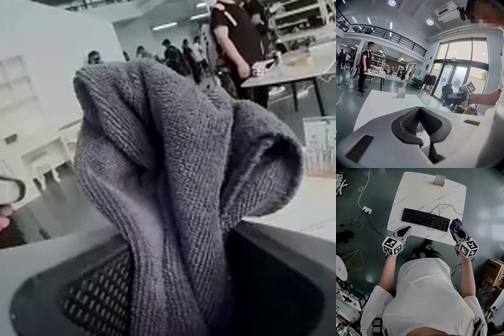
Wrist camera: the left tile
Estimate the distance from the camera to the spot at pixel [30, 115]. Measure in centimetres. Estimated at 314 cm.
Estimate how far from the lens the spot at pixel [290, 0] is. Measure in centimetres. I'd estimate 314 cm.
For this image, determine the depth of the cloth at pixel [169, 179]. Measure in centimetres. Around 10 cm.
